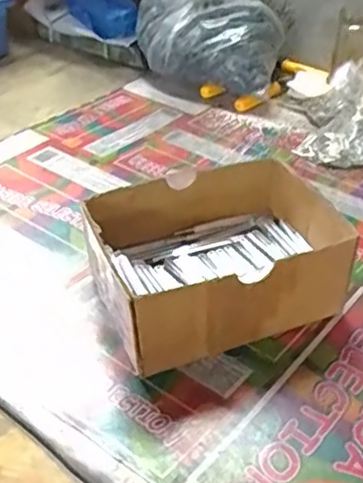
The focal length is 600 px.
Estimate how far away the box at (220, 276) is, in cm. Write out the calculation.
Opposite edges: (101, 302), (348, 222)
Physical span ≈ 18.6 cm
Span in the image = √((348 - 101)² + (302 - 222)²) = 260 px
Depth = focal length · physical span / span in the image = 600 · 18.6 / 260 = 42.9 cm
